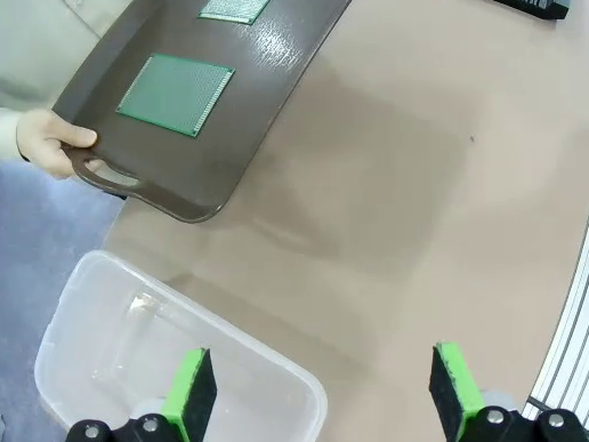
### Quick one: depth of the surface at (486, 299) in mm?
438 millimeters.

### Give me the range from the camera to the surface at (449, 271). Give it in mm.
457 millimeters.

### Is the separation between the surface at (17, 55) and the camera under 900 millimeters?
Yes.

### which of the surface at (358, 51) and the surface at (179, 344) does the camera see from farther away
The surface at (358, 51).

